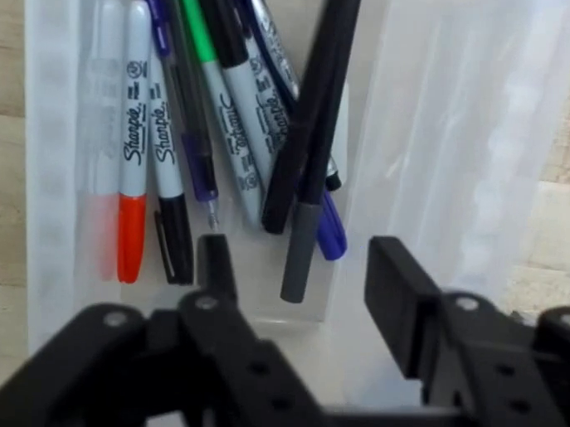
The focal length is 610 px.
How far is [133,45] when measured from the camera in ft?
0.808

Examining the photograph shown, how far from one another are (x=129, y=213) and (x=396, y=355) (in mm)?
159

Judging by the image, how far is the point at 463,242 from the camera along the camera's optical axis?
196mm

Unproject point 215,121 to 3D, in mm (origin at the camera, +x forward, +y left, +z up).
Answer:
(281, 33, 43)

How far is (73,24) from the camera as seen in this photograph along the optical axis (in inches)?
6.03

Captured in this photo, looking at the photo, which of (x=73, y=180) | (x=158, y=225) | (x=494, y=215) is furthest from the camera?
(x=158, y=225)

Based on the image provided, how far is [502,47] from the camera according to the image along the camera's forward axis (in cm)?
18.5

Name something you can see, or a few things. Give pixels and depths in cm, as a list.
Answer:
- pen (314, 89): 26.6 cm
- tub (54, 162): 16.4 cm

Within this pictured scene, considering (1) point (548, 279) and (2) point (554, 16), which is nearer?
(2) point (554, 16)

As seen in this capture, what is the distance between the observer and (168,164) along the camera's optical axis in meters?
0.275

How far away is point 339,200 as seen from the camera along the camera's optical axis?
1.001 ft

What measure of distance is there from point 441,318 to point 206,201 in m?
0.172

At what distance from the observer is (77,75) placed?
15.9 centimetres

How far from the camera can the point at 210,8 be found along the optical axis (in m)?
0.250

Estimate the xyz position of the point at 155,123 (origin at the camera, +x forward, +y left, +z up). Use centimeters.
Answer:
(26.5, 5.7, 4.0)

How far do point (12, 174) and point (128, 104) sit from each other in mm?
76

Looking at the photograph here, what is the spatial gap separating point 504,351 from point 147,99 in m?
0.191

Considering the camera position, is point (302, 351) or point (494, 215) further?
point (302, 351)
